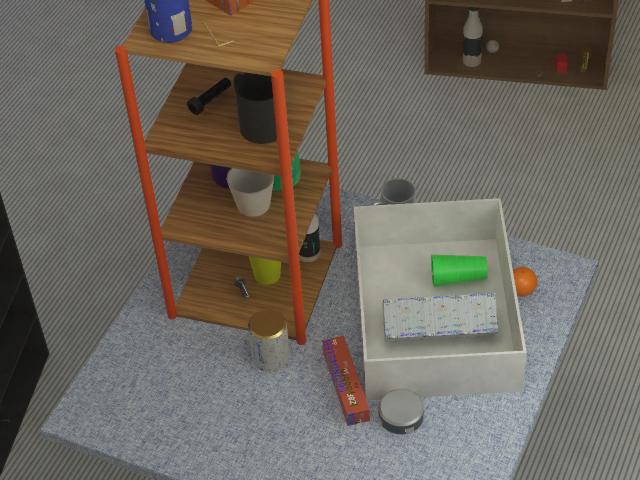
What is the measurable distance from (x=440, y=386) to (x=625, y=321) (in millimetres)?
1319

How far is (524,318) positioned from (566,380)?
96.0cm

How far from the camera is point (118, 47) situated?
7.714ft

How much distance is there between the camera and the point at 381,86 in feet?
14.905

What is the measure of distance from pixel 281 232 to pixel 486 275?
449 millimetres

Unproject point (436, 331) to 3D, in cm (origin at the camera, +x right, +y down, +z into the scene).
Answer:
(22.5, 17.6, 271.5)

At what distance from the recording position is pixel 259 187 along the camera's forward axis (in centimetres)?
273.5

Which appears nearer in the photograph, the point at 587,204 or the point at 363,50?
the point at 587,204

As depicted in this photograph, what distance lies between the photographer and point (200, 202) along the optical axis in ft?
8.990

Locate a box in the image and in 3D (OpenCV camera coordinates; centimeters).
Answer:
(346,380), at (5.0, 26.7, 267.9)

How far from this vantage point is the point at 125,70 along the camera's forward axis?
237.0cm

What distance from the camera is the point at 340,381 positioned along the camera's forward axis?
2678mm

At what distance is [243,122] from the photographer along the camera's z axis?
2.491 m

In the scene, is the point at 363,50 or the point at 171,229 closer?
the point at 171,229

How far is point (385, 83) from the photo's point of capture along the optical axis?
4.552 metres

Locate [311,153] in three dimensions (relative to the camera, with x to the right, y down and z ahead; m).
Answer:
(-0.026, -0.267, 4.347)

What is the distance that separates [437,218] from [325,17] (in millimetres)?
574

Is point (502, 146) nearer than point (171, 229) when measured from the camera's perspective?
No
